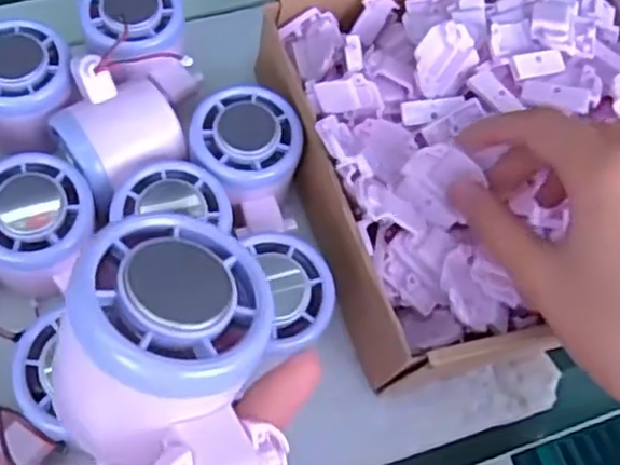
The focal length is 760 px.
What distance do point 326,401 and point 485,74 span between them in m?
0.178

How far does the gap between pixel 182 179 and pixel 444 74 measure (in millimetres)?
140

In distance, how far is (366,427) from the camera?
376 mm

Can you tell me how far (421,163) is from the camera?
360 millimetres

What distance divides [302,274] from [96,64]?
0.460 ft

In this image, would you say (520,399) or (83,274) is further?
(520,399)

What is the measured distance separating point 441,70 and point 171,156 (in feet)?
0.459

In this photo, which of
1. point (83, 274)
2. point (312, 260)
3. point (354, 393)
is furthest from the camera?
point (354, 393)

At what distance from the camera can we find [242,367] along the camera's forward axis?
0.203 m

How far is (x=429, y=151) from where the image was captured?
358 millimetres

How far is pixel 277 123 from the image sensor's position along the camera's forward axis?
0.374 meters

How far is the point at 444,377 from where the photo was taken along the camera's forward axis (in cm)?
38.4

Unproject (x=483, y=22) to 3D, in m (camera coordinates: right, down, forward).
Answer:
(0.089, -0.109, 0.397)

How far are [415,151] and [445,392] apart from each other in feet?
0.384

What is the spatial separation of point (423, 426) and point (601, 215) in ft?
0.476

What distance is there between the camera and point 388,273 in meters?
0.357

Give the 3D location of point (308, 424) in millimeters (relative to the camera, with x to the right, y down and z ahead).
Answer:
(-1, 91, 374)

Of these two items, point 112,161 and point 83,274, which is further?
point 112,161

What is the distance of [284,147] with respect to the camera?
14.56 inches

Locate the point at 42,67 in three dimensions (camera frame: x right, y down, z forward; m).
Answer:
(-0.135, -0.083, 0.368)

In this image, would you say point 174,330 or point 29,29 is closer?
point 174,330

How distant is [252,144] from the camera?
0.370 m

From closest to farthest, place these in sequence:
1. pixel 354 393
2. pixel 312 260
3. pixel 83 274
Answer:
pixel 83 274 < pixel 312 260 < pixel 354 393
